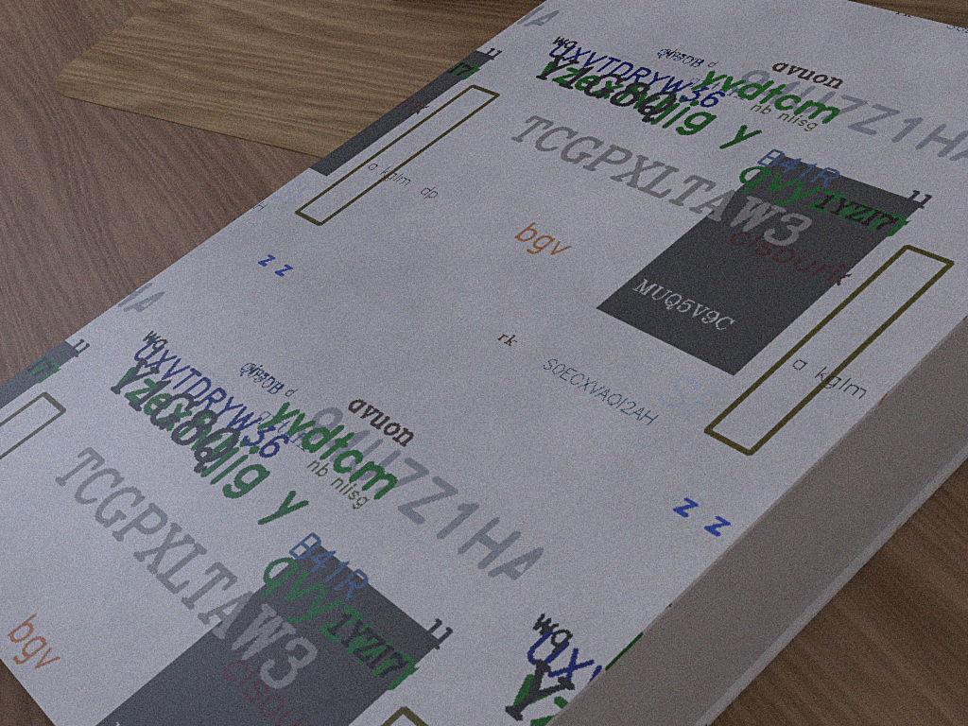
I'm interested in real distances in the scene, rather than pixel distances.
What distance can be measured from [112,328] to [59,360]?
0.043 feet

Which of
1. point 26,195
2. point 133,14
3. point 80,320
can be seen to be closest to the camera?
point 80,320

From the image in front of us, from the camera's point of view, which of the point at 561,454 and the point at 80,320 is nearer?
the point at 561,454

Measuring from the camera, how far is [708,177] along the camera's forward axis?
29.0cm

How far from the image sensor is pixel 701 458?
23.4 centimetres

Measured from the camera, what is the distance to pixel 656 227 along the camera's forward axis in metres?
0.283

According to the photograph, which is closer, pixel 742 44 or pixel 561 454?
pixel 561 454

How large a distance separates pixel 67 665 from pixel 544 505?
8.5cm

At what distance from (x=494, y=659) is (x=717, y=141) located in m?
0.133

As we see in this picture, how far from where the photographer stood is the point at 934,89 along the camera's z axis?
0.292m

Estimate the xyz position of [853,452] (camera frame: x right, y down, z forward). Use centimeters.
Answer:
(6.2, 1.5, 23.7)

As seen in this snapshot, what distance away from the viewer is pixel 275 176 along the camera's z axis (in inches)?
15.90

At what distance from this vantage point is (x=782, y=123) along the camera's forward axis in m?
0.297

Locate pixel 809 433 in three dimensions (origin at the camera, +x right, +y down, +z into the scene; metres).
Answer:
(0.053, 0.012, 0.232)

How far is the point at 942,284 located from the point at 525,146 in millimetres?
104

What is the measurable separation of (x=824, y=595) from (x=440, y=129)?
14.5 cm

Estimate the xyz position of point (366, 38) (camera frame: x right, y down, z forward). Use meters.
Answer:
(-0.037, -0.103, 0.450)

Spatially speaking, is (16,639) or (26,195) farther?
(26,195)

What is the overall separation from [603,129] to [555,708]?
0.489 ft

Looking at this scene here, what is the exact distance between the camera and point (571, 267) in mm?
280

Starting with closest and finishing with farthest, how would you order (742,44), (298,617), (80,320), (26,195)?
(298,617) → (742,44) → (80,320) → (26,195)

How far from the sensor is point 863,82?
0.300 metres

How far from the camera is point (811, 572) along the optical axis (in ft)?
0.798
